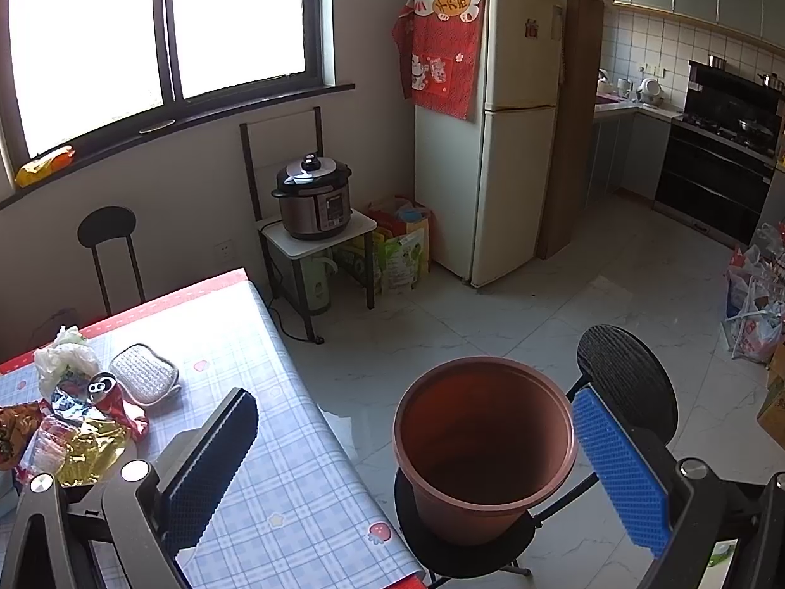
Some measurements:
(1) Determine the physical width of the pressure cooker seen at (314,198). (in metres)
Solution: About 0.275 metres
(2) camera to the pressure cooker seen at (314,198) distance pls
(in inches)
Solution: About 51.9 inches
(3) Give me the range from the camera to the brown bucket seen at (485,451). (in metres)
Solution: About 0.657 metres
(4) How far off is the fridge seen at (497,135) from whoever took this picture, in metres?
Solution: About 1.457 metres
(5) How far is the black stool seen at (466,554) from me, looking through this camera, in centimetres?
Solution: About 56.1 centimetres
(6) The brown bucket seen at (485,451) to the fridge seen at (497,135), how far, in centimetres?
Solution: About 121.3 centimetres
